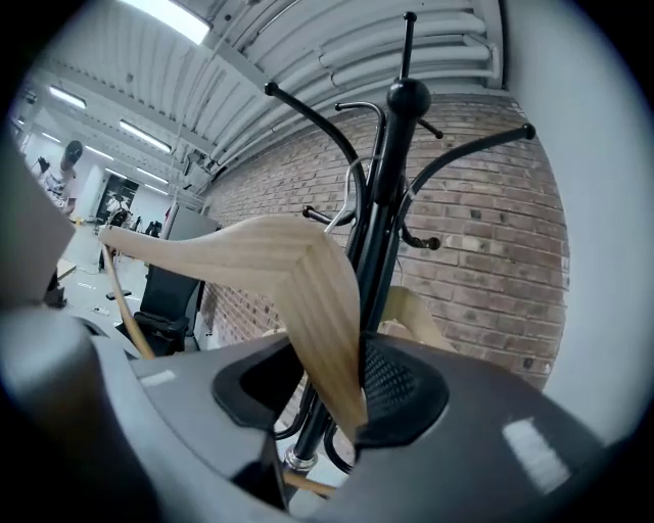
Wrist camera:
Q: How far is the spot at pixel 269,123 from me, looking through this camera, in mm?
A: 1120
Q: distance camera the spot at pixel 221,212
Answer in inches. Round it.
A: 69
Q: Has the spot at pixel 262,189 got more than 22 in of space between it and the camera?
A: Yes
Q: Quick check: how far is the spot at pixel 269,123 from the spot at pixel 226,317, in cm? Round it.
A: 179
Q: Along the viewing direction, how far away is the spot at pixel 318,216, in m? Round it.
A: 0.24
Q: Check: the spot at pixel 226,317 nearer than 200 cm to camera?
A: Yes
